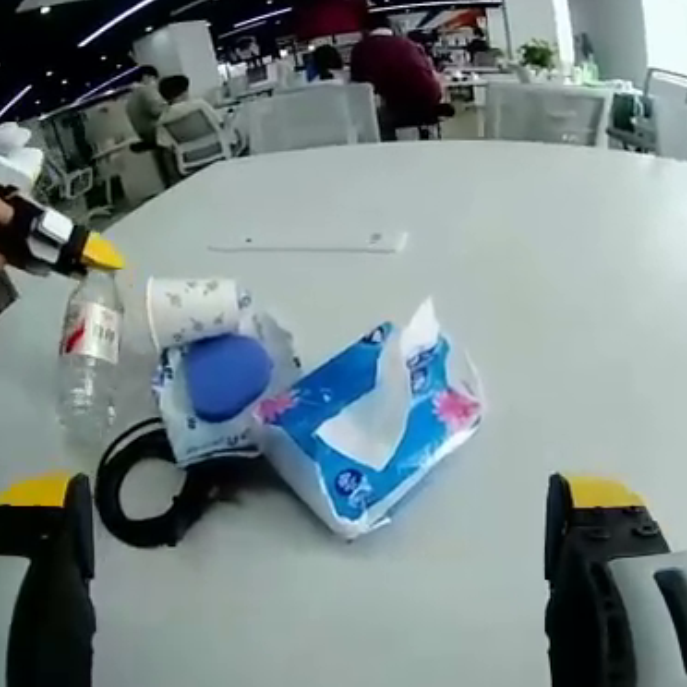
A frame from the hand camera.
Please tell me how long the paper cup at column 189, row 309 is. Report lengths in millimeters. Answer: 87 mm
